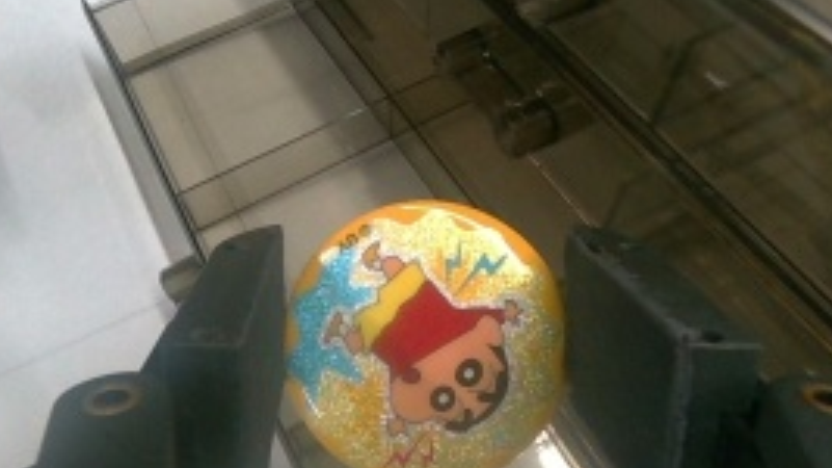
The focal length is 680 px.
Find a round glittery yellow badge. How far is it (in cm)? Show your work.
Location: (425, 329)
Edges: (288, 343), (562, 343)
Span in pixels = 562 - 288 = 274 px
Physical span ~ 3.5 cm
Depth = focal length * physical span / span in pixels = 680 * 3.5 / 274 = 8.7 cm
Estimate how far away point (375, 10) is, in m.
0.220
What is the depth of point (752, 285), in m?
0.101
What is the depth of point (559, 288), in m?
0.091
